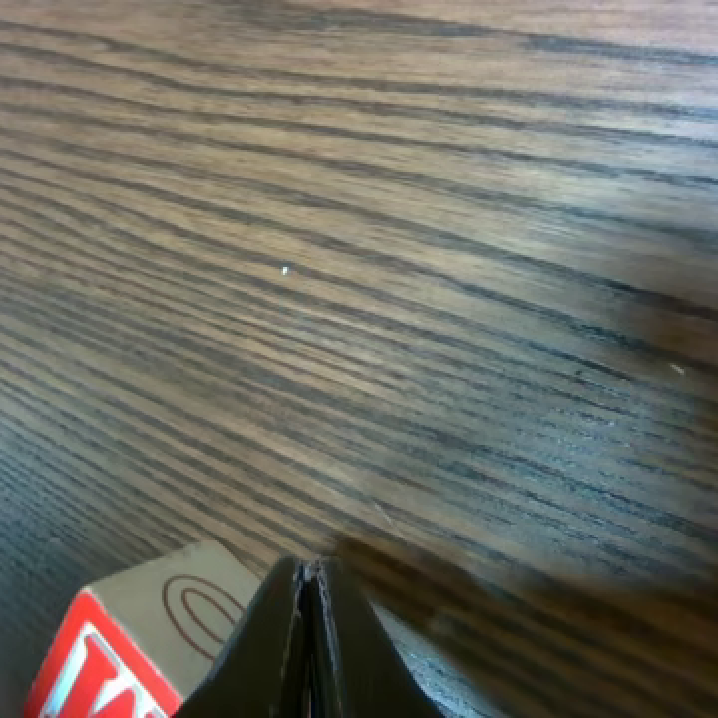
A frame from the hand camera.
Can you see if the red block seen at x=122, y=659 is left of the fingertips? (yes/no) yes
